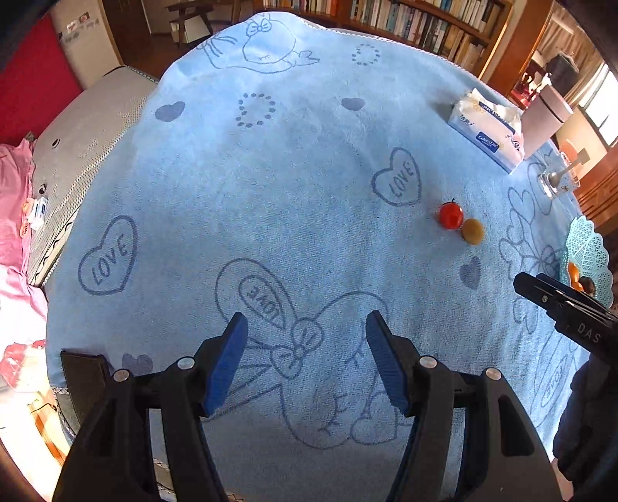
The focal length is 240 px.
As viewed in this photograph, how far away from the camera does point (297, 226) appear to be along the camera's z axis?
0.20 m

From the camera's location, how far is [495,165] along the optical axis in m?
0.24

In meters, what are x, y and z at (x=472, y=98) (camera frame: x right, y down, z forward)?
(0.240, -0.227, 0.225)

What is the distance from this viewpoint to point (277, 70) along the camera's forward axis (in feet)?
0.87

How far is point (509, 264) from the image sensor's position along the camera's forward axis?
20.5 centimetres

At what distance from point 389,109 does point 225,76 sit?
0.715 ft

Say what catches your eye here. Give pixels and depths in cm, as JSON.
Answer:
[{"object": "blue towel", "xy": [294, 162], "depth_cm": 22.3}, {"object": "tomato", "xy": [451, 215], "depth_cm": 20.0}]

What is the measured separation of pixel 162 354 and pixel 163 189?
0.482 feet

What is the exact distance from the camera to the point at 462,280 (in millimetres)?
199

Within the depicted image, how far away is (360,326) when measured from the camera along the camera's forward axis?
0.594 feet

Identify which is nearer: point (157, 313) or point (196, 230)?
point (157, 313)

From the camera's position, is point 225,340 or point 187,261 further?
point 187,261

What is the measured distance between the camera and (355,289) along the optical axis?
191 millimetres

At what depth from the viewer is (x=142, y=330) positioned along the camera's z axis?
0.16 meters

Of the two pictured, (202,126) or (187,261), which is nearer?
(187,261)

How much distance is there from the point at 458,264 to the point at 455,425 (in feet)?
0.53

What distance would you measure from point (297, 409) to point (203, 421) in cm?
8.1

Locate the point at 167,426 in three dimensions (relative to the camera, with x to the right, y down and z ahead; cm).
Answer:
(-3.8, 4.7, 4.3)
